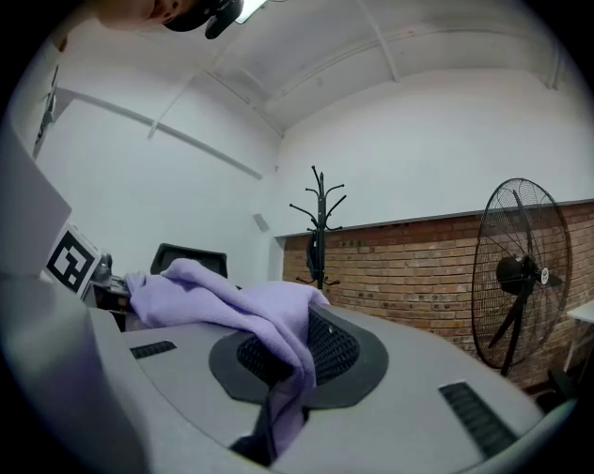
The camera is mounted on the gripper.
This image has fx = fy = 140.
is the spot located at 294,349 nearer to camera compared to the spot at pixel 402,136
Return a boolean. True
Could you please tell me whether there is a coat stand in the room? Yes, there is a dark coat stand near the corner of the room.
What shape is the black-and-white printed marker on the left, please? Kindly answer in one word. Square
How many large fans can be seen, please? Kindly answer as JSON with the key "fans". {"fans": 1}
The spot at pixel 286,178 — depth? It's roughly 1.64 m from the lens.
